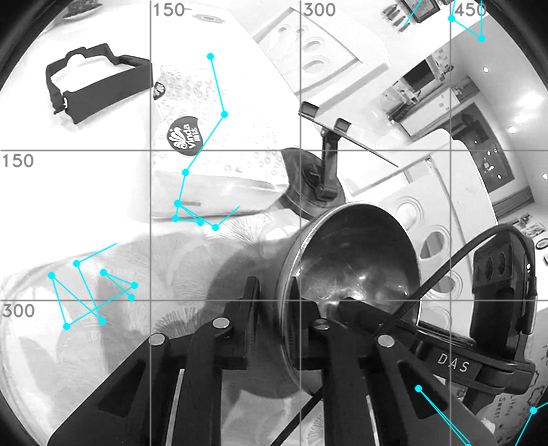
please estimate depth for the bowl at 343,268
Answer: 150 mm
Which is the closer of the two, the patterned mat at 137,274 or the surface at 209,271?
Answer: The patterned mat at 137,274
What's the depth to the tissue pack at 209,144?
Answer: 111 mm
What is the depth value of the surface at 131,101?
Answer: 147 mm
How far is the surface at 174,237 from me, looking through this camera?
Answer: 125 mm
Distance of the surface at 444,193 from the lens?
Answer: 222 mm
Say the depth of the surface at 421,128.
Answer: 3566 mm
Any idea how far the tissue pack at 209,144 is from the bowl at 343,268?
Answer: 125 mm
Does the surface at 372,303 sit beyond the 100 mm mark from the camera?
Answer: Yes
